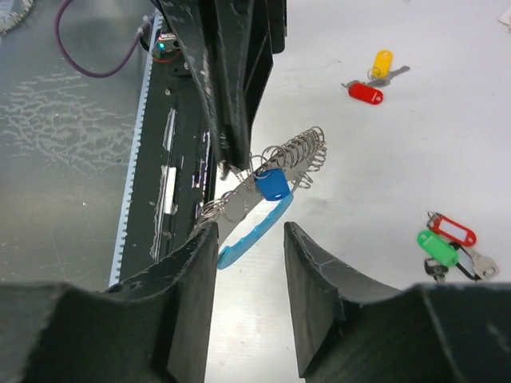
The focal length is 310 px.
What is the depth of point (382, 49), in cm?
45.0
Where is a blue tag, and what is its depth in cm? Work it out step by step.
Location: (272, 181)
Opposite edges: (267, 171), (277, 200)
Apparent span = √((277 − 267)² + (200 − 171)²) = 31 px
Actual span ≈ 2.0 cm
Distance = focal length × actual span / apparent span = 310 × 2.0 / 31 = 20.0 cm
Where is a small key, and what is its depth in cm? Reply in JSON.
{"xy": [433, 267], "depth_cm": 35.5}
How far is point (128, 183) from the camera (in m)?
0.47
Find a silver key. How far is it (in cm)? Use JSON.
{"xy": [485, 267], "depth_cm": 34.4}
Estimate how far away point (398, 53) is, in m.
0.44
